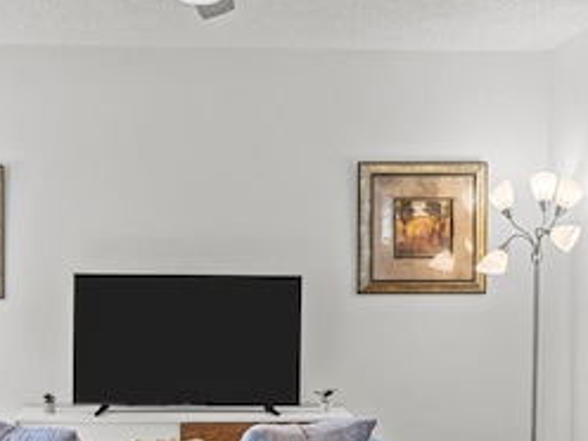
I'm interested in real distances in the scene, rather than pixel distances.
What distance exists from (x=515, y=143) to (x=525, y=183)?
9.9 inches

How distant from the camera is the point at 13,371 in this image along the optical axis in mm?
5040

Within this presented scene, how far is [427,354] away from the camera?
5350 mm

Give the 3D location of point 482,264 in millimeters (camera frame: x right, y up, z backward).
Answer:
(1005, -242, -4835)

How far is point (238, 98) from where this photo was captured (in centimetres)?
532

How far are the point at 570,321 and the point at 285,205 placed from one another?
1.77 meters

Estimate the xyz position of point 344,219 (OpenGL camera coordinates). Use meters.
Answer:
(0.30, 0.00, -5.35)

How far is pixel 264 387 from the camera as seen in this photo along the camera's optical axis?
16.3 ft

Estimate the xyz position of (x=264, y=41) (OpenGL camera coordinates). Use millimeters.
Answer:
(-183, 1041, -5195)

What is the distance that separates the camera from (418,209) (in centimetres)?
538

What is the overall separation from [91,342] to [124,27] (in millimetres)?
1776

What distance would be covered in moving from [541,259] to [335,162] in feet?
4.47

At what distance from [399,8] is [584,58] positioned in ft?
3.88

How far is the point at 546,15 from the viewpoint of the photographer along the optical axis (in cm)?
476

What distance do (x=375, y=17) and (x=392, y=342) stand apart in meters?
1.90

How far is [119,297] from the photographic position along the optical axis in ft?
16.1

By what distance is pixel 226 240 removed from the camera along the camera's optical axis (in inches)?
207

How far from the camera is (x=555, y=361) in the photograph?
5284 mm
